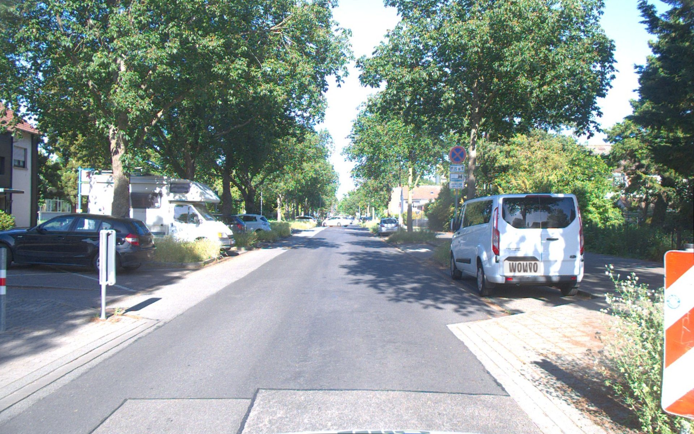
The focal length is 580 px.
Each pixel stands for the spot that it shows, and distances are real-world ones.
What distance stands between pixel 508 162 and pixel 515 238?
27404mm

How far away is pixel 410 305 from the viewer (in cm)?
1047

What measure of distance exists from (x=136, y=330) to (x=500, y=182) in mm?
32763

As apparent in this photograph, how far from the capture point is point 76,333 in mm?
7701

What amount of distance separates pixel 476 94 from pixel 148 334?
15.7m

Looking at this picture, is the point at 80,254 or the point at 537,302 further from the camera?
the point at 80,254

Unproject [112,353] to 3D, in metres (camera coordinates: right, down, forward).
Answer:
(-2.73, 1.52, 6.65)

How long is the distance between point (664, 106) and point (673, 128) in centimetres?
303

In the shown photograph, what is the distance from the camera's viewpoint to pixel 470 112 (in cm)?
2187

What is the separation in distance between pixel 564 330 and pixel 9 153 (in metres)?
38.1

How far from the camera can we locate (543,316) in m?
9.13

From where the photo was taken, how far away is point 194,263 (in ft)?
57.9

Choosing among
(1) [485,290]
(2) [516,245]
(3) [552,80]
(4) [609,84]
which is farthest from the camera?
(4) [609,84]

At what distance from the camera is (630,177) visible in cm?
3447

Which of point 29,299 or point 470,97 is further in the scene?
point 470,97

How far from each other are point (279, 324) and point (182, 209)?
49.6 feet

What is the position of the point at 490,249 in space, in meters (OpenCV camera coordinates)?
(2.71, 0.67, 11.51)

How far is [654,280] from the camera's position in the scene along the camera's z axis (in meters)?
13.5

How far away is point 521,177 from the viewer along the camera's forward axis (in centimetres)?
3595

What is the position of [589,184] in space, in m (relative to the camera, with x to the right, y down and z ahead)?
(12.22, -1.44, 30.07)

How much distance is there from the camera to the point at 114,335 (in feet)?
24.9

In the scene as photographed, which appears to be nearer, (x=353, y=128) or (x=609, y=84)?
(x=609, y=84)

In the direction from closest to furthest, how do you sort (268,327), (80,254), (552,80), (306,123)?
(268,327), (80,254), (552,80), (306,123)
